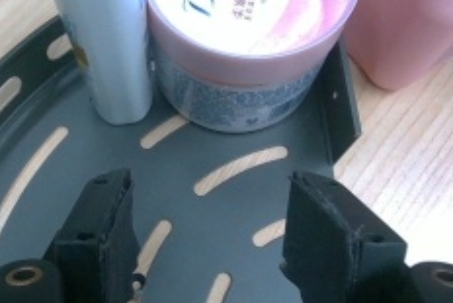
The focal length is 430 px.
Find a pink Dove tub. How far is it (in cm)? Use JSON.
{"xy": [248, 12], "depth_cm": 17.7}
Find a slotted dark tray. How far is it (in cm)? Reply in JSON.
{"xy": [30, 96], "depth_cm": 24.3}
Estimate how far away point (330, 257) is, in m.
0.084
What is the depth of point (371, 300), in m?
0.078
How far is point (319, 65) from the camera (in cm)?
19.8
